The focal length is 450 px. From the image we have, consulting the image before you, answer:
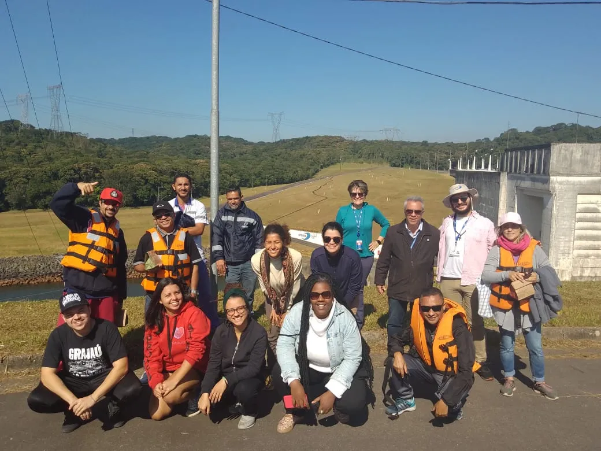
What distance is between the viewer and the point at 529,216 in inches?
614

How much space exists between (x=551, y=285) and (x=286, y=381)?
101 inches

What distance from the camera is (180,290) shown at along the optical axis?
155 inches

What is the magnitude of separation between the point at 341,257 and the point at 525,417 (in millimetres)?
2105

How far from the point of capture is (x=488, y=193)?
1848 centimetres

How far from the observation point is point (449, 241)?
476 centimetres

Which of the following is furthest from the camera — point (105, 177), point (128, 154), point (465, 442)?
point (128, 154)

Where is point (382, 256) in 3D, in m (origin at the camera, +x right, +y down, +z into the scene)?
(0.91, 0.34, 4.93)

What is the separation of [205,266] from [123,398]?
5.76 ft

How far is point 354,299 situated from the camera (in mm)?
4691

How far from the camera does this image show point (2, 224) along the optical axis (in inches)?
1996

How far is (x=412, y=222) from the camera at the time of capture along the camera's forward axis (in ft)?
15.5

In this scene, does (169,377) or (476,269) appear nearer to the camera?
(169,377)

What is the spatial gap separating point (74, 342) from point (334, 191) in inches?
2813

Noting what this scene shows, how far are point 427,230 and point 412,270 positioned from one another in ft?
1.49

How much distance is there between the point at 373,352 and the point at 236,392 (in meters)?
2.15

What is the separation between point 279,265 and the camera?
4.54m

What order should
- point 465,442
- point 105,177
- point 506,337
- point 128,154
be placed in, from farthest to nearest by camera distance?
point 128,154, point 105,177, point 506,337, point 465,442

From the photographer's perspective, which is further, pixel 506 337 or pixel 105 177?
pixel 105 177

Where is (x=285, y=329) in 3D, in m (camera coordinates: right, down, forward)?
(-0.13, 0.89, 3.82)

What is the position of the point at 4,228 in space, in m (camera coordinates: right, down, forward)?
(-33.50, 0.36, 50.47)

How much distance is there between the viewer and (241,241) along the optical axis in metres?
5.48

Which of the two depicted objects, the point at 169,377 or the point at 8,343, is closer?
the point at 169,377
